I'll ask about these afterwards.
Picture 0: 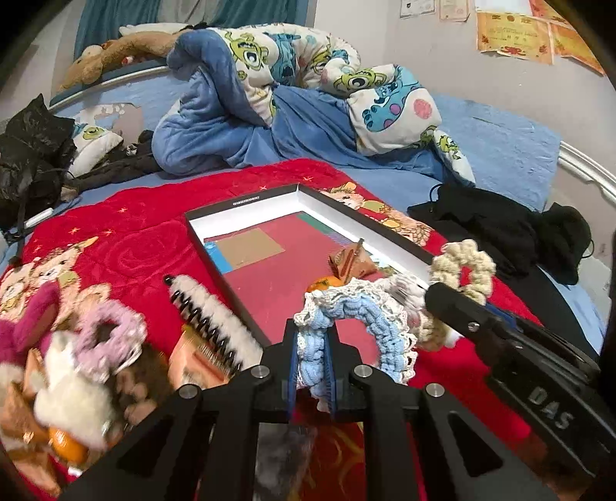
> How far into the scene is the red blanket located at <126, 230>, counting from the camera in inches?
13.3 inches
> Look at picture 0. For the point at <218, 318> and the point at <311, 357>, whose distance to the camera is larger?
the point at <218, 318>
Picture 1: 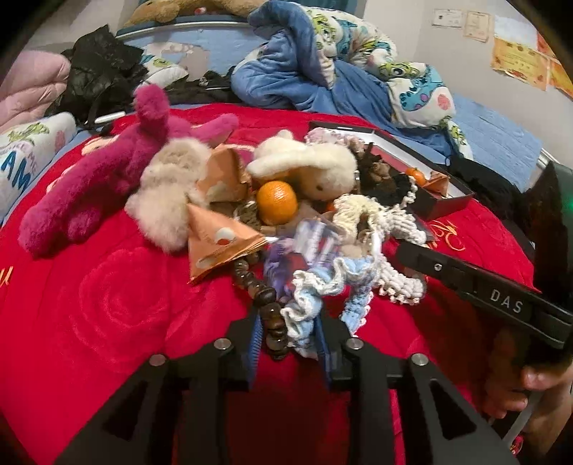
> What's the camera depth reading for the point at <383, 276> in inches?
5.8 inches
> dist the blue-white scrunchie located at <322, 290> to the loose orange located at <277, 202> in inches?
3.6 inches
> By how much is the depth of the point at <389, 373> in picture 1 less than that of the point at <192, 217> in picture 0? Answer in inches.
10.0 inches
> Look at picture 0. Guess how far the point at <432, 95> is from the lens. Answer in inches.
30.8 inches
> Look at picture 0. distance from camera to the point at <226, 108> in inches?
23.5 inches
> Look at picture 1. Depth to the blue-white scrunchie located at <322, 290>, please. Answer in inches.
4.0 inches
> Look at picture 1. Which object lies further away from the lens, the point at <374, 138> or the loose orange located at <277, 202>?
the point at <374, 138>
